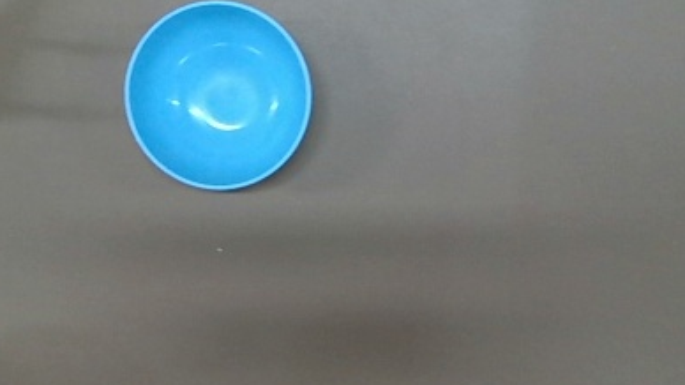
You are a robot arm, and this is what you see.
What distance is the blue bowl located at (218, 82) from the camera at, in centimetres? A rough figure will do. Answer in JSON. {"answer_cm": 52}
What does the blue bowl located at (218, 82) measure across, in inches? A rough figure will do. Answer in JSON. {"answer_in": 5}
